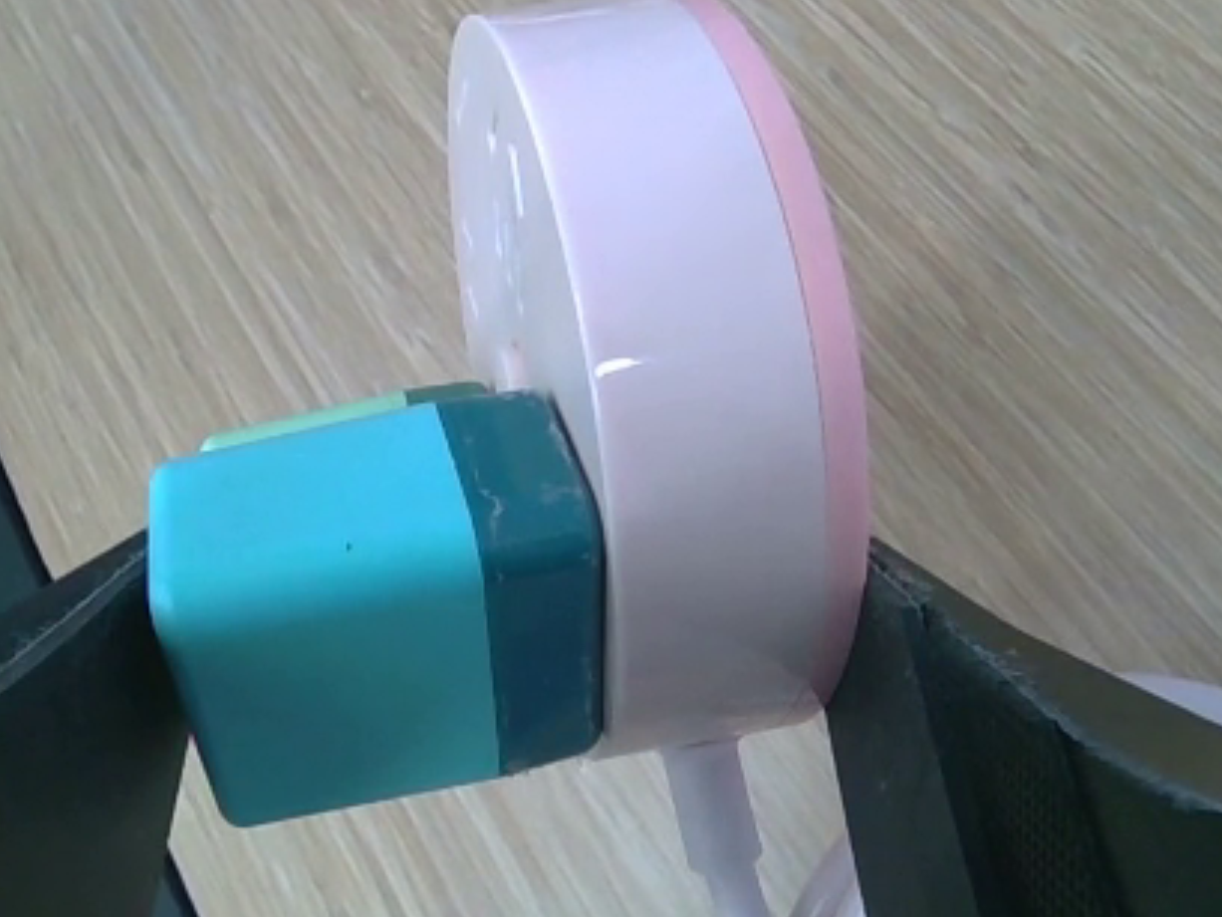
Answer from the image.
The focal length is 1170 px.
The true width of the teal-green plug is 4.2 centimetres.
